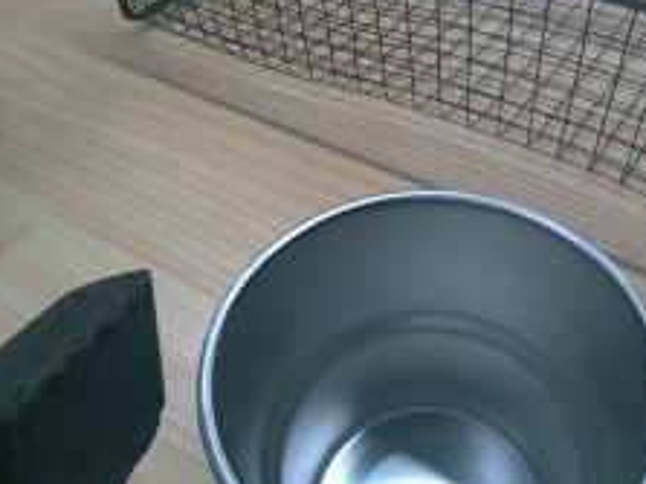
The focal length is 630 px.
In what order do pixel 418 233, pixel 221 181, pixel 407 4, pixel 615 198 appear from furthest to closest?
pixel 407 4
pixel 221 181
pixel 615 198
pixel 418 233

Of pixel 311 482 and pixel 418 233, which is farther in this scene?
pixel 311 482

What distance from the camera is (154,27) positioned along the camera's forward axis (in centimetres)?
36.4

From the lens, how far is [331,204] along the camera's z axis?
252 millimetres

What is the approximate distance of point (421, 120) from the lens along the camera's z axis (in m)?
0.28

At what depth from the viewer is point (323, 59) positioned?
0.32m

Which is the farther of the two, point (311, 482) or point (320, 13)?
point (320, 13)

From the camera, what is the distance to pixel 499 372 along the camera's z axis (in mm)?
157

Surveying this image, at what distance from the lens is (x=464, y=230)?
137mm

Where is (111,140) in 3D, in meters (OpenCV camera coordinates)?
(-0.096, -0.046, 0.298)

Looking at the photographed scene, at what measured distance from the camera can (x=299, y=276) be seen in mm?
137

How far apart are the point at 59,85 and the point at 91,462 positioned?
0.985ft

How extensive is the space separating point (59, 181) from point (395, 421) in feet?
0.61

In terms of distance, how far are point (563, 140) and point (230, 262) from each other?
0.15m

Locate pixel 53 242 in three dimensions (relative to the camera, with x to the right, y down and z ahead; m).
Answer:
(-0.105, 0.000, 0.257)

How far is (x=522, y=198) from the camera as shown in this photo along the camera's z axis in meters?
0.24

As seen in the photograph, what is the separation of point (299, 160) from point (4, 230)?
12.3 cm

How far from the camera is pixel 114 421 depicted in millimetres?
80

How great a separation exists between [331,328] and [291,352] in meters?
0.01

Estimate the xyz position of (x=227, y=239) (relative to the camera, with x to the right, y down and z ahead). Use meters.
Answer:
(-0.036, -0.001, 0.245)

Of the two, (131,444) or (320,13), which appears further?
(320,13)

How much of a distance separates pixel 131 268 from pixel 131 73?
13.5cm

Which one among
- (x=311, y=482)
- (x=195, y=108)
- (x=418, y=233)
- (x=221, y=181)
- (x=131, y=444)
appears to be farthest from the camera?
(x=195, y=108)
